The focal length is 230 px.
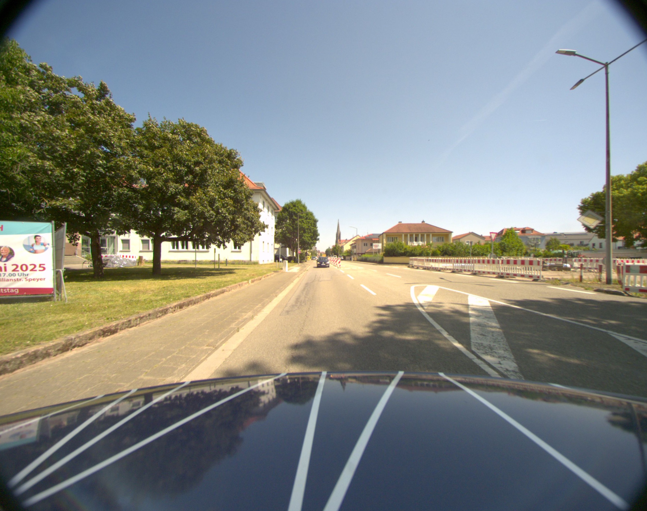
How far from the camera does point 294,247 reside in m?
45.9

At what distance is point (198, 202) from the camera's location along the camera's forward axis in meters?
10.9

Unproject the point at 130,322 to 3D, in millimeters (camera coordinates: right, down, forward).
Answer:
(-3931, 1300, 4602)

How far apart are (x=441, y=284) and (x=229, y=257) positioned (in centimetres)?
2752

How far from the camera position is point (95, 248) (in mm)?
13530

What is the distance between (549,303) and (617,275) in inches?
212

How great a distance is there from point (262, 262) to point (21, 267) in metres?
27.8

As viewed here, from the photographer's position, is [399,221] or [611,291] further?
[399,221]

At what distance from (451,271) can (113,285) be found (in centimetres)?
2092

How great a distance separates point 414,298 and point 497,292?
371 centimetres

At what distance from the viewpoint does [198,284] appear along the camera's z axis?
34.2ft

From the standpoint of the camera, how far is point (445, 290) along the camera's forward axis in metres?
9.73

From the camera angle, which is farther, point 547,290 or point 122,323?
point 547,290

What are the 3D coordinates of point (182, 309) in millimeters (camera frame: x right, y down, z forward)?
(-3706, 1330, 5925)

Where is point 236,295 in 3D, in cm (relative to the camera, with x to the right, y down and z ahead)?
(-351, 149, 899)

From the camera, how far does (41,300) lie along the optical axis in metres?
5.46

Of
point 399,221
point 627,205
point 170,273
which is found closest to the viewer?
point 170,273

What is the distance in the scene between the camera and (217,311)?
6.49 m

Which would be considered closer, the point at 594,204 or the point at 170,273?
the point at 170,273

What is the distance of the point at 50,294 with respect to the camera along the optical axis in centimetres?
547

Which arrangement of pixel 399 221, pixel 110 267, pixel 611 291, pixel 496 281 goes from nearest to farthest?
pixel 611 291 → pixel 496 281 → pixel 110 267 → pixel 399 221

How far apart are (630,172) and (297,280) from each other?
134 feet

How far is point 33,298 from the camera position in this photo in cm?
540
